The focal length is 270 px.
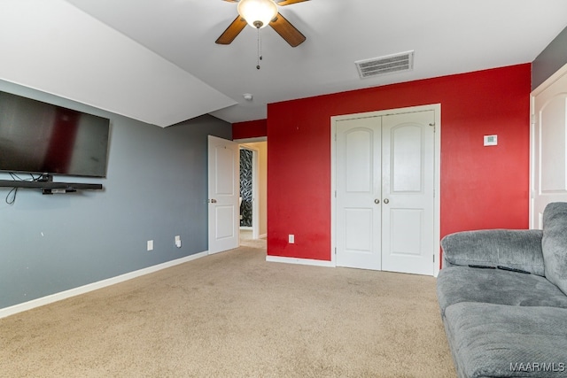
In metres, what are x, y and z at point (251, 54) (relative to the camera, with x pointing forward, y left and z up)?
(2.62, 0.31, 1.29)

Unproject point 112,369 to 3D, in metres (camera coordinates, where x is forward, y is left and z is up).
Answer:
(1.54, 0.96, -1.02)

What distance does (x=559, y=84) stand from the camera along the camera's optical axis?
2.28 metres

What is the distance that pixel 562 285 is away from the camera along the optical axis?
1470 millimetres

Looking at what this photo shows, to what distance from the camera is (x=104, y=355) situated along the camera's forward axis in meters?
1.67

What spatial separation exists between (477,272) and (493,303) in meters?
0.45

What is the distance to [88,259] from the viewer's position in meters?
2.83

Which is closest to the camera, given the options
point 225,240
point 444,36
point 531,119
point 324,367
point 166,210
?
point 324,367

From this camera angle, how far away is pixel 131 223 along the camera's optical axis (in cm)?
329

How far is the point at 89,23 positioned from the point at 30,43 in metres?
0.45

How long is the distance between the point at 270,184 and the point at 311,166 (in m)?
0.68

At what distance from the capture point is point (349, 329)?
1977mm

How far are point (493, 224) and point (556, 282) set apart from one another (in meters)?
1.61

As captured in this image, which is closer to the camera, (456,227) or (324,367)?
(324,367)

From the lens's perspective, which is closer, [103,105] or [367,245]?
[103,105]

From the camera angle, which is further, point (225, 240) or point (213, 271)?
point (225, 240)

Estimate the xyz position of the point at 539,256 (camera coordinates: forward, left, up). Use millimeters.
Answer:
(1759, -1651, -434)

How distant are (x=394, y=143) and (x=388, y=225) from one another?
1.01 m

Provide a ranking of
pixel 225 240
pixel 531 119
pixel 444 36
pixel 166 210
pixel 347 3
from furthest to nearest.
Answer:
pixel 225 240 → pixel 166 210 → pixel 531 119 → pixel 444 36 → pixel 347 3

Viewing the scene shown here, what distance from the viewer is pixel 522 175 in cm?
284

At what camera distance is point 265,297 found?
2.60 m

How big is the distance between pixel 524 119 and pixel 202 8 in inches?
128

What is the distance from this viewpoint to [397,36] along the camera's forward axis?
2342 mm
